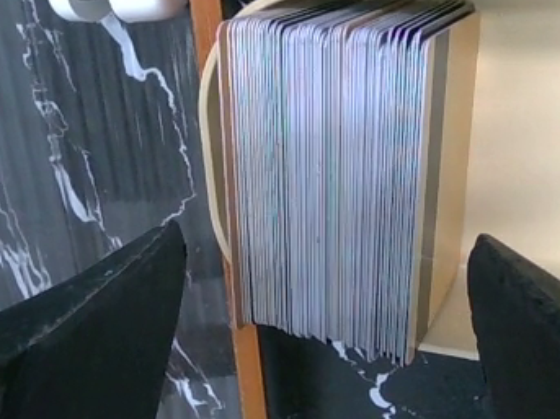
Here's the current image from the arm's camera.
- Could you tell me how far apart the spot at x=456, y=121 and the spot at x=62, y=277 really are? [centimeters]
= 20.3
- The spot at x=456, y=121 or the spot at x=350, y=30, which one's closer?
= spot at x=350, y=30
- Given the spot at x=36, y=33 and the spot at x=49, y=225, return the one farther from the camera.
= spot at x=49, y=225
- Judging by depth only, is the spot at x=62, y=277 nearer to the viewer than the spot at x=554, y=33? (yes/no)
= no
- What is the distance between the camera and the spot at x=314, y=232? [centimeters]
= 16.2
- How far does the spot at x=554, y=33 sit from the spot at x=314, y=232? [centimeters]
= 8.6
